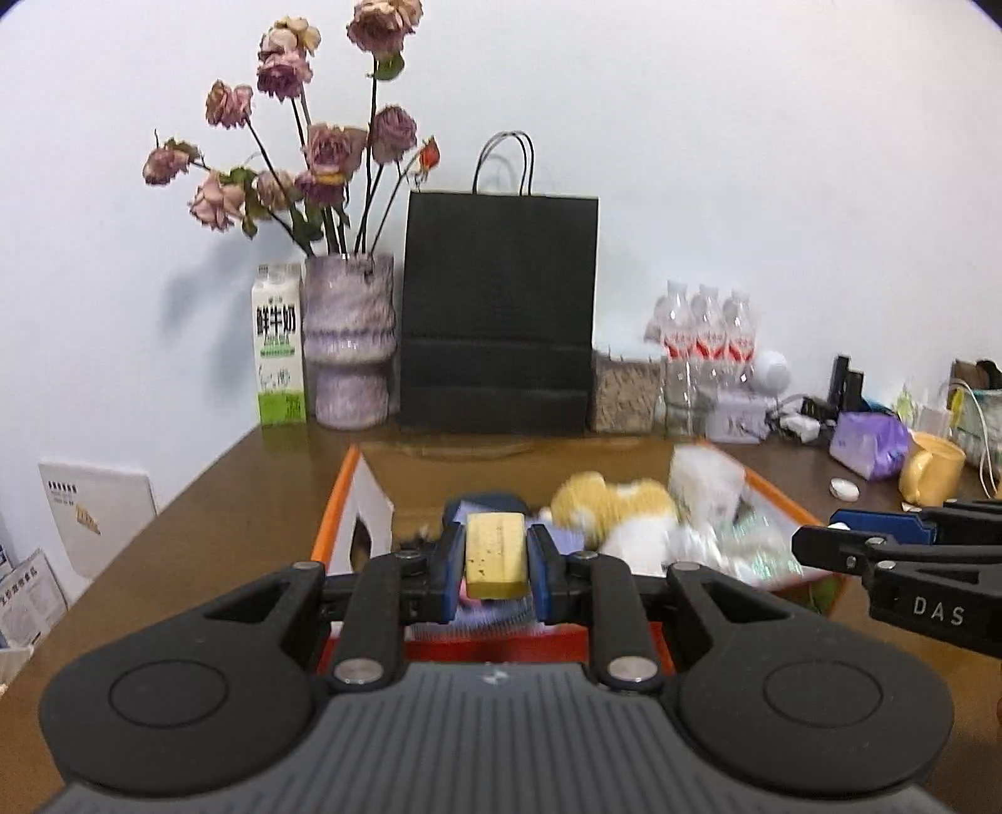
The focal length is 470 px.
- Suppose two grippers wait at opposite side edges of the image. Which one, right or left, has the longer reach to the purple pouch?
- Left.
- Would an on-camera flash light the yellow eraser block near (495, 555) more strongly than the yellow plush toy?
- Yes.
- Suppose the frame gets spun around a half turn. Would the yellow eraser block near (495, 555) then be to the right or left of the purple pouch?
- Right.
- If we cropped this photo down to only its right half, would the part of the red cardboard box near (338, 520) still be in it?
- No.
